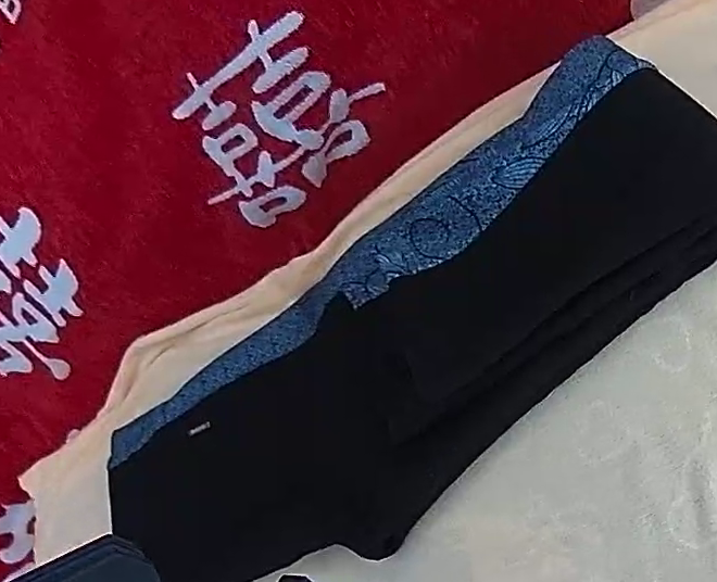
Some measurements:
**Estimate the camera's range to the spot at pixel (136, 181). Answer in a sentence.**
The camera's distance to the spot at pixel (136, 181) comes out to 21 inches.

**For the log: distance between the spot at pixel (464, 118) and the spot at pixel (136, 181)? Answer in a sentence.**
Measured in 3D, the distance from the spot at pixel (464, 118) to the spot at pixel (136, 181) is 11 inches.

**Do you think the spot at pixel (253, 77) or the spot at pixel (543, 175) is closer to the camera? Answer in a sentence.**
For the spot at pixel (253, 77) versus the spot at pixel (543, 175), closer to the camera is the spot at pixel (543, 175).

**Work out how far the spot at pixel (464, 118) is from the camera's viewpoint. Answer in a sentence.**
The camera sees the spot at pixel (464, 118) at a depth of 19 inches.

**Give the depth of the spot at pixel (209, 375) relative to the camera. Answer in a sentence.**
Judging by eye, the spot at pixel (209, 375) is 23 inches from the camera.

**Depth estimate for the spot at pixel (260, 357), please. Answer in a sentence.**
Measured from the camera, the spot at pixel (260, 357) is 22 inches away.

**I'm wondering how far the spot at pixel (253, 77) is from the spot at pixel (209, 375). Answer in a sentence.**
The straight-line distance between the spot at pixel (209, 375) and the spot at pixel (253, 77) is 10 inches.

